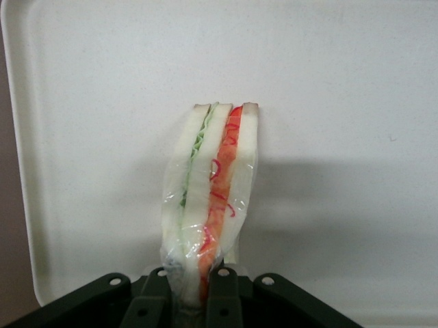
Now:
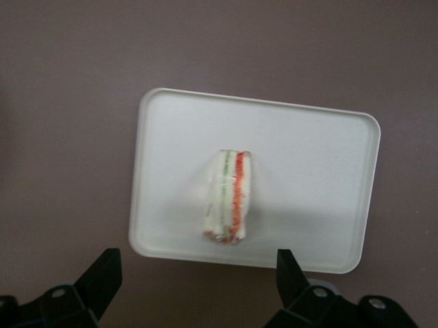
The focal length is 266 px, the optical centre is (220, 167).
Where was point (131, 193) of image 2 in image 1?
[25, 209]
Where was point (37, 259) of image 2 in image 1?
out of view
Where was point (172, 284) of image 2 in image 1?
out of view
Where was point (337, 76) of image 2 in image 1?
out of view
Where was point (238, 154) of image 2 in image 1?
[232, 110]
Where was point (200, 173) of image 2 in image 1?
[157, 158]
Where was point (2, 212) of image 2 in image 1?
out of view
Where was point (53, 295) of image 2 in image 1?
on the gripper
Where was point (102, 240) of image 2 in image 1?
out of view
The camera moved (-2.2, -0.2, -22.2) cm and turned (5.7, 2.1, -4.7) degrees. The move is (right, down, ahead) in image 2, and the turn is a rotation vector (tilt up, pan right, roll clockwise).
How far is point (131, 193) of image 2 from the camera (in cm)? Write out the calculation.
Match in image 1: (25, 209)
Lens distortion: small
Corrected for the turn = (25, 209) rotated by (-5.7, -2.1, 4.7) degrees = (2, 221)
Parallax in x = 2 - 131 = -129 px
Pixels from centre = 2 - 220 = -218 px
Depth = (focal length * move right - pixels from centre * move ahead) / parallax = (266 * (-2.2) - (-218) * (-22.2)) / (-129) = (-585.2 - 4839.6) / (-129) = -5424.8 / (-129) = 42.1 cm
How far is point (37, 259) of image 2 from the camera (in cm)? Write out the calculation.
Match in image 1: out of view, so can't triangulate
Estimated depth ≈ 42.6 cm
